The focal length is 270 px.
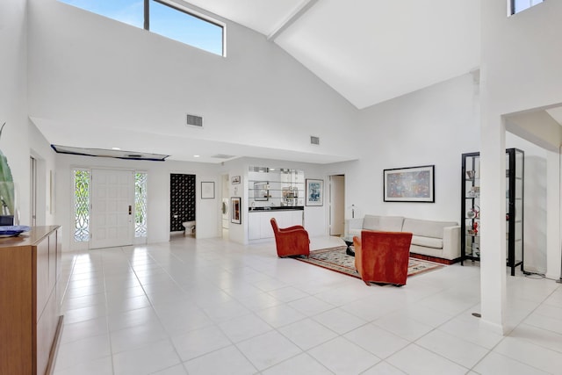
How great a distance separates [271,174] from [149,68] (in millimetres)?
4440

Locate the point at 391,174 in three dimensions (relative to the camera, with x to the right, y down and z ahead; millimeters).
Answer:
(2953, -353, 7328)

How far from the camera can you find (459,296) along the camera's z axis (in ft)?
12.3

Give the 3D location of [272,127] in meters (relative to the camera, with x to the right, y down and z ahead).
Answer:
(-0.19, -1.35, 6.20)

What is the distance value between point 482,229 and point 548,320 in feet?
4.30

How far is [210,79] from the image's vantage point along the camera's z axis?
17.5ft

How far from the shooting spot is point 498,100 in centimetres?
277

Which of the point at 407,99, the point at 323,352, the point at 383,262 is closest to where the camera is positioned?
the point at 323,352

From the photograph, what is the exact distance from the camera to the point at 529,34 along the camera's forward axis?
2594mm

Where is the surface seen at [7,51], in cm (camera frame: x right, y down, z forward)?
(-294, -146, 294)

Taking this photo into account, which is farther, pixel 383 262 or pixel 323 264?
pixel 323 264

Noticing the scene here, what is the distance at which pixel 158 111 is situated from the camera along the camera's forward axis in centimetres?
471

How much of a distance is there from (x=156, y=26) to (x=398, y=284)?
241 inches

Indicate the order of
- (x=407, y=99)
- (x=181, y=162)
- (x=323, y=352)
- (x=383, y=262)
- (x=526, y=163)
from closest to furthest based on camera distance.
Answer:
(x=323, y=352) < (x=383, y=262) < (x=526, y=163) < (x=407, y=99) < (x=181, y=162)

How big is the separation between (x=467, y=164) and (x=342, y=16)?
3.99m

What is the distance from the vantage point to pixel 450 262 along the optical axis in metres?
5.54

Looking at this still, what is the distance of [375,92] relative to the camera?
727 cm

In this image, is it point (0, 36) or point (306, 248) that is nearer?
point (0, 36)

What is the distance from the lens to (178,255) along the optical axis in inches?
251

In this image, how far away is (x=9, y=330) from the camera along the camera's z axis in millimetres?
1489

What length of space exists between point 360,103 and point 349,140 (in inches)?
44.0

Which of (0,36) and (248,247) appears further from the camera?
(248,247)

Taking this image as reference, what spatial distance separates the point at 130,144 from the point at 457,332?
6.07 m
